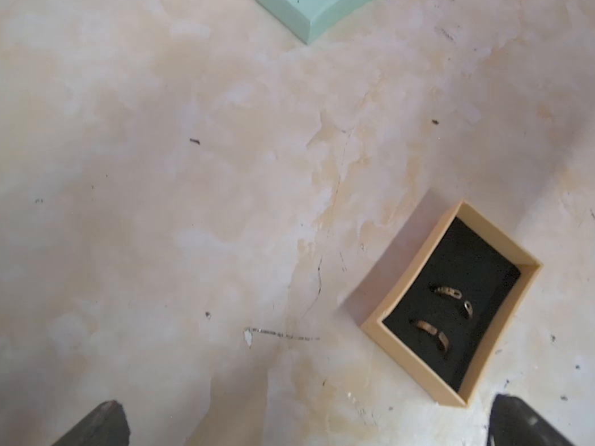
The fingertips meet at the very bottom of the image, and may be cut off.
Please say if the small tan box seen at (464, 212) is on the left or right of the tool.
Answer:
right
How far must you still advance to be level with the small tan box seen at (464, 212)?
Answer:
About 11.3 cm.
